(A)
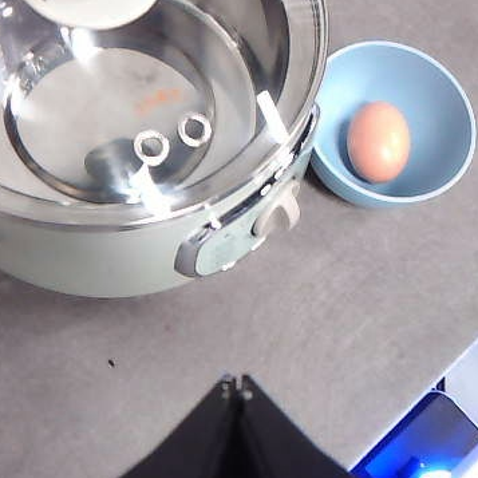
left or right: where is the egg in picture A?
Right
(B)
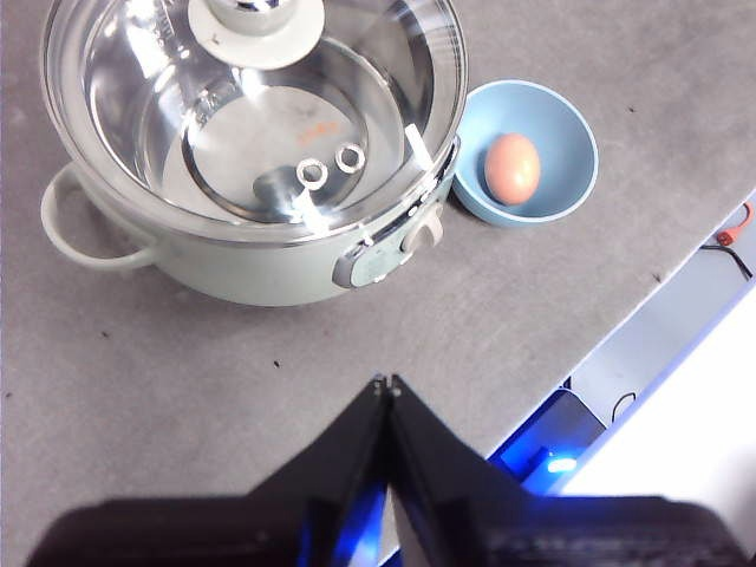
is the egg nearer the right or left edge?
Right
